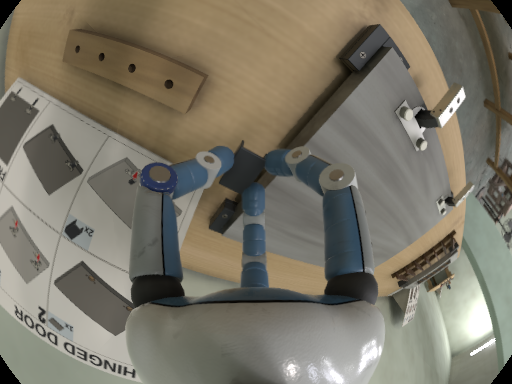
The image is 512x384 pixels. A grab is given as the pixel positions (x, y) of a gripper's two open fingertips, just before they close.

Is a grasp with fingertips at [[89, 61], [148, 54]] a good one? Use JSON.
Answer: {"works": false, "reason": "too_narrow"}

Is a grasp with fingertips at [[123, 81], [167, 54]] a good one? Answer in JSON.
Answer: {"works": false, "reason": "too_narrow"}

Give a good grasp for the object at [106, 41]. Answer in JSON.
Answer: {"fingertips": [[116, 86], [134, 32]]}

